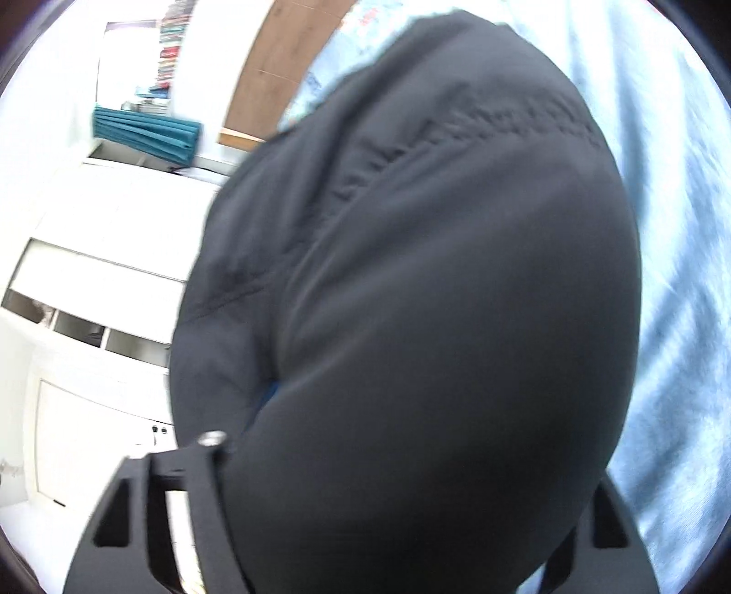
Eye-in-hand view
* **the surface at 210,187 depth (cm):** 152
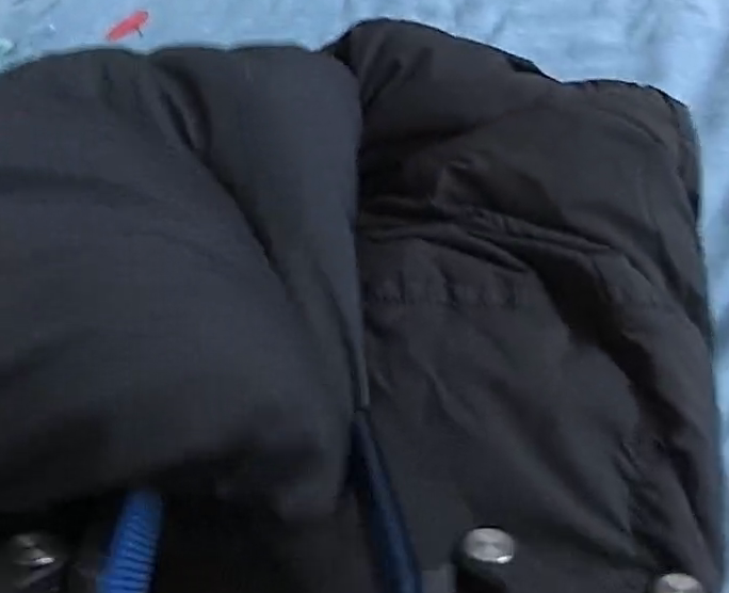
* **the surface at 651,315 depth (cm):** 17
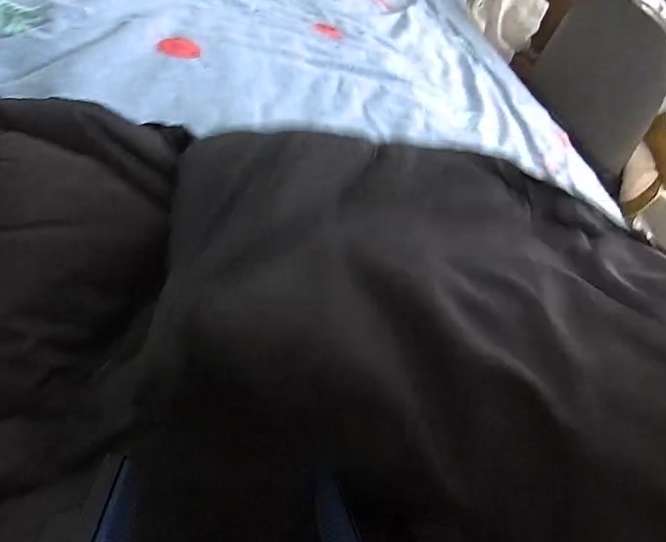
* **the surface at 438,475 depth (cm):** 9
